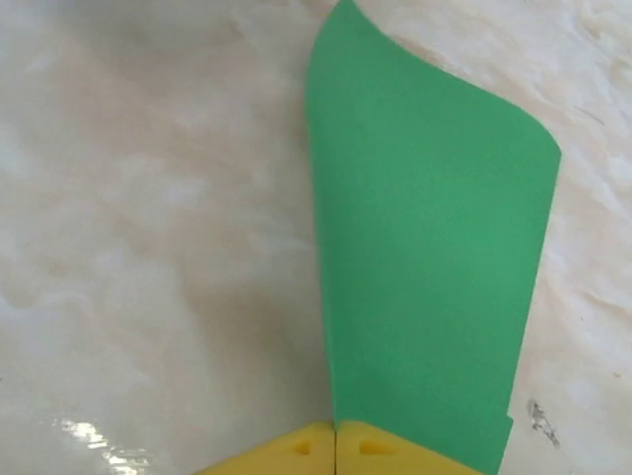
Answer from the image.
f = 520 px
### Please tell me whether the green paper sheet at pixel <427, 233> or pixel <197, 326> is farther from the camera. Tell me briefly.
That's the green paper sheet at pixel <427, 233>.

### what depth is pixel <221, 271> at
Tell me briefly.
Close to 130 mm.

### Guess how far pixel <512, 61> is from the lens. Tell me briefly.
Looks like 210 mm.

